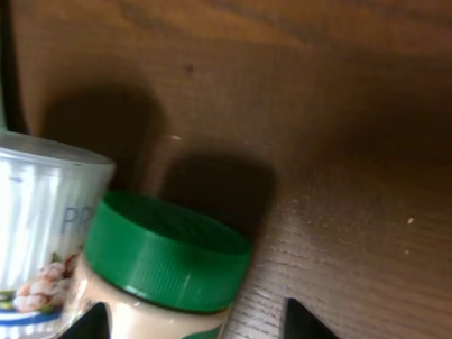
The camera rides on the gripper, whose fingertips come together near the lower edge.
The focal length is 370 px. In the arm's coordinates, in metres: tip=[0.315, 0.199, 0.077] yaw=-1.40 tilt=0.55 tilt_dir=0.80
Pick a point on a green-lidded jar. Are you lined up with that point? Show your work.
Green-lidded jar: pixel (162, 267)
Spot straight below the gripper: (226, 298)
Offset right in the image ≈ -0.018 m
Offset up in the image ≈ 0.012 m
Image right, in the arm's axes = (cos(yaw), sin(yaw)) = (cos(-1.40), sin(-1.40)) = (0.170, -0.985)
Image up, in the arm's axes = (-sin(yaw), cos(yaw)) = (0.985, 0.170)
Move = offset right × image right + offset up × image up = -0.018 × (0.170, -0.985) + 0.012 × (0.985, 0.170) = (0.009, 0.020) m
Goal = tip + move = (0.315, 0.199) + (0.009, 0.020) = (0.324, 0.219) m
Length of the move = √(0.009² + 0.020²) = 0.022 m
Lined up (within 0.02 m)? 0.022 ≥ 0.02, so no
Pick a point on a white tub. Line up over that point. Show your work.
White tub: pixel (15, 185)
Spot straight below the gripper: (226, 298)
Offset right in the image ≈ -0.077 m
Offset up in the image ≈ 0.040 m
Image right, in the arm's axes = (cos(yaw), sin(yaw)) = (cos(-1.40), sin(-1.40)) = (0.170, -0.985)
Image up, in the arm's axes = (-sin(yaw), cos(yaw)) = (0.985, 0.170)
Move = offset right × image right + offset up × image up = -0.077 × (0.170, -0.985) + 0.040 × (0.985, 0.170) = (0.026, 0.083) m
Goal = tip + move = (0.315, 0.199) + (0.026, 0.083) = (0.341, 0.282) m
Length of the move = √(0.026² + 0.083²) = 0.087 m
Lined up before the move (within 0.02 m)? 0.087 ≥ 0.02, so no
